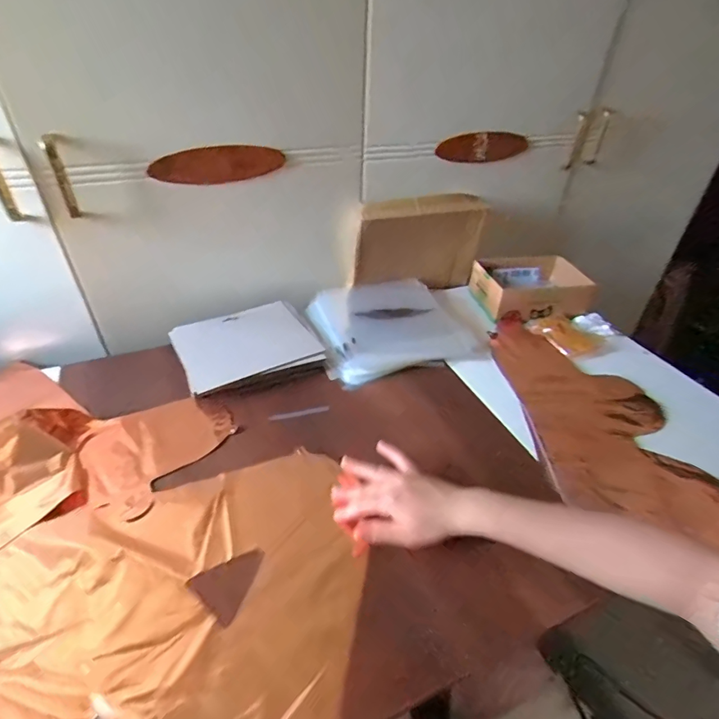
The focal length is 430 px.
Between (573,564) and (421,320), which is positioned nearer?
(573,564)

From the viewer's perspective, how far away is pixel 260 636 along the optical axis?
1.278 feet

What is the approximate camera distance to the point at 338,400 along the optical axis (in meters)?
0.638

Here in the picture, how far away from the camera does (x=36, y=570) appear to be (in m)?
0.418

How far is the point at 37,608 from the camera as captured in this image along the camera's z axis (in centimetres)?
39.2

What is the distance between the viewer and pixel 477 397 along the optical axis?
2.140 ft

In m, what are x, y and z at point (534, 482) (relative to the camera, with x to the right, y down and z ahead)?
(0.223, 0.157, 0.552)

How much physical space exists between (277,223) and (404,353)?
0.315m

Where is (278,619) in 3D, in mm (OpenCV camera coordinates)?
(-76, 243, 405)

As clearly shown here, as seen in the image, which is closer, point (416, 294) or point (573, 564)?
point (573, 564)

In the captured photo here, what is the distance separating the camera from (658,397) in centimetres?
74.6

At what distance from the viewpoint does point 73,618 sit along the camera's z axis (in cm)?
38.6

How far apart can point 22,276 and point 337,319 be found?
1.897ft

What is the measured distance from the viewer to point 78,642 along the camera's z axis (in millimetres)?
371

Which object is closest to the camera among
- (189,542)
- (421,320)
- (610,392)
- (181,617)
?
(181,617)

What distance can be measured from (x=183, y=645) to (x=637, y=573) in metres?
0.399

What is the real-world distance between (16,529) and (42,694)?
0.570 feet

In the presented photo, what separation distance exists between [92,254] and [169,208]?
0.439 feet

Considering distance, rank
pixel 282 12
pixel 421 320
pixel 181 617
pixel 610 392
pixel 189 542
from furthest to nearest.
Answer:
pixel 282 12 > pixel 421 320 > pixel 610 392 > pixel 189 542 > pixel 181 617

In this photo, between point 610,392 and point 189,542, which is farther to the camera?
point 610,392

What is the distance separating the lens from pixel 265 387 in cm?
63.3

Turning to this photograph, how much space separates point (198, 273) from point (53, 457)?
0.393 metres

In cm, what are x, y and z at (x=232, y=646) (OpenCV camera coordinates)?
(-11.1, 25.1, 37.8)
